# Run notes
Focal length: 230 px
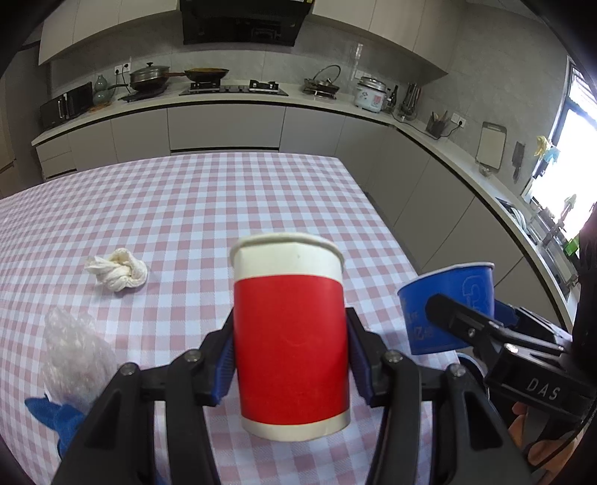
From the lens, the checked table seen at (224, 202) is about 0.302 m away.
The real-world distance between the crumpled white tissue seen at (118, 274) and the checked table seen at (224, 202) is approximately 0.175 m.
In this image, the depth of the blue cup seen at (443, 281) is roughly 0.118 m.
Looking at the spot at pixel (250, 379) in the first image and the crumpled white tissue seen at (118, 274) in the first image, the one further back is the crumpled white tissue seen at (118, 274) in the first image.
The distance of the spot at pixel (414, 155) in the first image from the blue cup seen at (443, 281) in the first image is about 1.566 m.
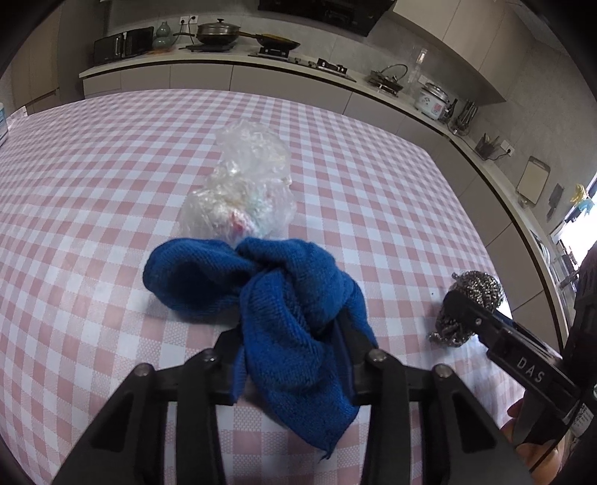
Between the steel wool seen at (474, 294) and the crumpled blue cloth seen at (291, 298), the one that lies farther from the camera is the steel wool.
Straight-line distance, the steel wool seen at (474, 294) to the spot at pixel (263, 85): 1.506 m.
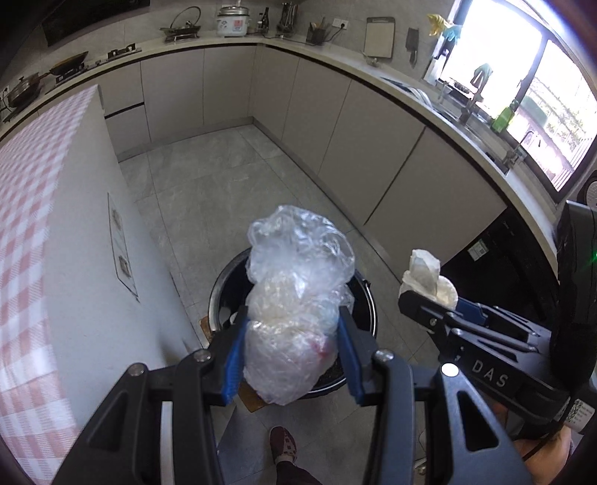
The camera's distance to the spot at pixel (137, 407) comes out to 0.044 m.
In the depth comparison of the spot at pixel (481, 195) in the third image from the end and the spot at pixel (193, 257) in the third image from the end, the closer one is the spot at pixel (193, 257) in the third image from the end.
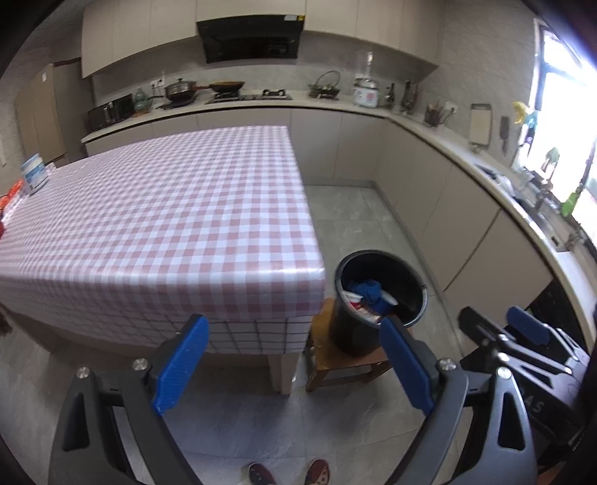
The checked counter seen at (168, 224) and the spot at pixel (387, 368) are 0.857 m apart.
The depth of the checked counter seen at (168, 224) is 0.318 m.
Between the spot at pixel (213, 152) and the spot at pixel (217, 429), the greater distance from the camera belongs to the spot at pixel (217, 429).
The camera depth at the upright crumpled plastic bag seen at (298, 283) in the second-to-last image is 0.096 m.
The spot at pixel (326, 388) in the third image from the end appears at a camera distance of 0.093 m.
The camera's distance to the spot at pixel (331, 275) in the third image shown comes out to 0.104 m.
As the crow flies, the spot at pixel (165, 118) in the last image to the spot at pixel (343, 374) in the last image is 2.204 m.
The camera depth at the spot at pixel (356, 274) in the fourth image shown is 0.612 m.
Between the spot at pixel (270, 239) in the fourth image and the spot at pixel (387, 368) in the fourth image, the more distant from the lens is the spot at pixel (387, 368) in the fourth image.
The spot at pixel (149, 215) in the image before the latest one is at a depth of 1.098 m.
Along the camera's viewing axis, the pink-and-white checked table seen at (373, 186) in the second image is 0.246 m out.
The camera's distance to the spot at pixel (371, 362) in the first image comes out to 0.071 m.
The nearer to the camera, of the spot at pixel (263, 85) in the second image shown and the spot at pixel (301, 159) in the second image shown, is the spot at pixel (301, 159) in the second image shown.
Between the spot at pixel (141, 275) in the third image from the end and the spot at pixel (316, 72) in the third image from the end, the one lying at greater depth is the spot at pixel (316, 72) in the third image from the end.
